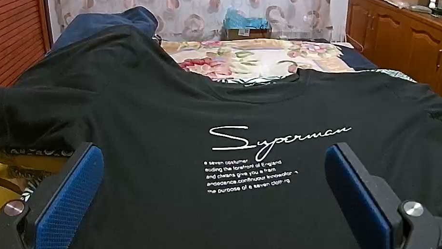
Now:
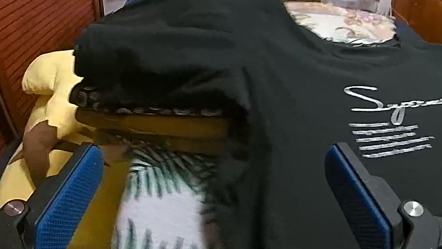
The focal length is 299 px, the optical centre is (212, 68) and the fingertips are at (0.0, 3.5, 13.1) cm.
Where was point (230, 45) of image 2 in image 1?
[86, 101]
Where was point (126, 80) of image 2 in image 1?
[13, 129]
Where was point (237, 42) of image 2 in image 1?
[94, 97]
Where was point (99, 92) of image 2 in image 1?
out of view
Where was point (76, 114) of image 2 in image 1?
out of view
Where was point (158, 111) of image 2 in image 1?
[34, 152]
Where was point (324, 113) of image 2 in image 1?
[175, 154]
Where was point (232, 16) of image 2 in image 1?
[97, 74]
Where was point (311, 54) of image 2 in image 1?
[183, 100]
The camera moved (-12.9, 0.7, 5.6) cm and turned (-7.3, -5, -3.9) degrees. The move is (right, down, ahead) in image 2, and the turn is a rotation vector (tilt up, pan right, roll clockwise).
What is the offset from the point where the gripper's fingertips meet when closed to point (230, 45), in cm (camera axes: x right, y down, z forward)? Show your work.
In image 1: (86, 101)
Lens distortion: too large to triangulate
Estimated depth ≈ 26.4 cm
Right of the camera = (x - centre x) * depth / focal length = (230 - 212) * 26.4 / 299 = 1.6 cm
Down from the camera = (y - centre y) * depth / focal length = (45 - 68) * 26.4 / 299 = -2.0 cm
Offset = (right, down, depth) - fingertips = (1.6, -2.0, 26.4) - (0.0, 3.5, 13.1) = (1.6, -5.5, 13.3) cm
If I closed now, would that point be between the fingertips? no
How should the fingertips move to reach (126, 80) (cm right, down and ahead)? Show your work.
In image 1: (13, 129)
Lens distortion: too large to triangulate
Estimated depth ≈ 24.4 cm
Right of the camera ≈ -7.3 cm
Down from the camera ≈ 1.0 cm
Offset = (right, down, depth) - fingertips = (-7.3, 1.0, 24.4) - (0.0, 3.5, 13.1) = (-7.3, -2.5, 11.3) cm
If I closed now, would that point be between the fingertips? no
